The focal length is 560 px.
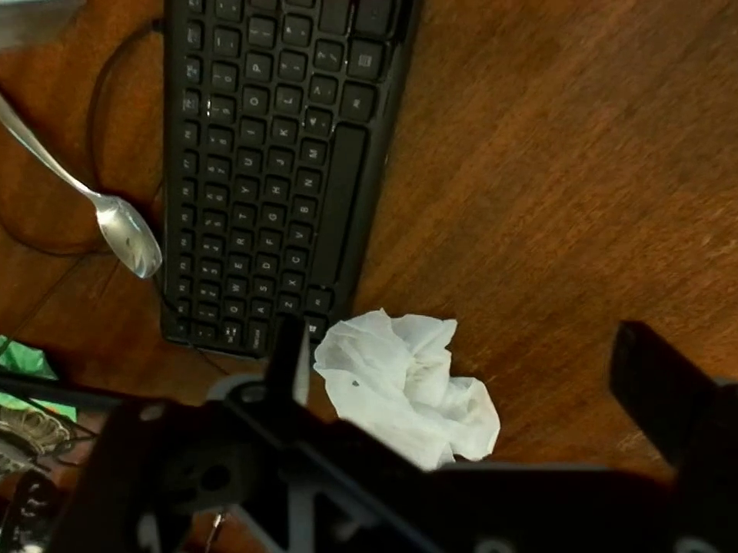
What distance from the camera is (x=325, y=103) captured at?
32.5 cm

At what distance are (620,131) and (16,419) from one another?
543 millimetres

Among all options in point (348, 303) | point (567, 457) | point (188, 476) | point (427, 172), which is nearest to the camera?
point (188, 476)

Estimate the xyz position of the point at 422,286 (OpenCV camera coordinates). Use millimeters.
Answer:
(37, 7, 395)

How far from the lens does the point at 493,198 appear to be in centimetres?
35.6

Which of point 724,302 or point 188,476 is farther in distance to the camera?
point 724,302

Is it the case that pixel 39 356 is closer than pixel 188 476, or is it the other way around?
pixel 188 476

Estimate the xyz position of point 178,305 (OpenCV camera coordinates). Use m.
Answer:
(-0.138, 0.021, 0.405)

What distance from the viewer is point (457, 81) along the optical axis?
0.33 meters

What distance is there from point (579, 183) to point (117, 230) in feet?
1.01

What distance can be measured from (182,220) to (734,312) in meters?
0.36

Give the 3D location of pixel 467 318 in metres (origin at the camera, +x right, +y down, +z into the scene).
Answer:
(0.070, 0.030, 0.403)

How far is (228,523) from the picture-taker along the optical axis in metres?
0.57

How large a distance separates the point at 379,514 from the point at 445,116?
29.1 centimetres

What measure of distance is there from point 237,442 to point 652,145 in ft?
1.00

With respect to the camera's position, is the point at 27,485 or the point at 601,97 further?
the point at 27,485

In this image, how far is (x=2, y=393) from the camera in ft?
1.55

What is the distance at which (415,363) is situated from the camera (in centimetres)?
40.2

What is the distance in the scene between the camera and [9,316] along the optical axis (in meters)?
0.47

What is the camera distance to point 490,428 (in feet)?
1.40

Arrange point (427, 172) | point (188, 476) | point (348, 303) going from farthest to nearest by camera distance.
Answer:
point (348, 303) > point (427, 172) > point (188, 476)

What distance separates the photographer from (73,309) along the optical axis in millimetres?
458

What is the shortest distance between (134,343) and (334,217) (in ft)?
0.74
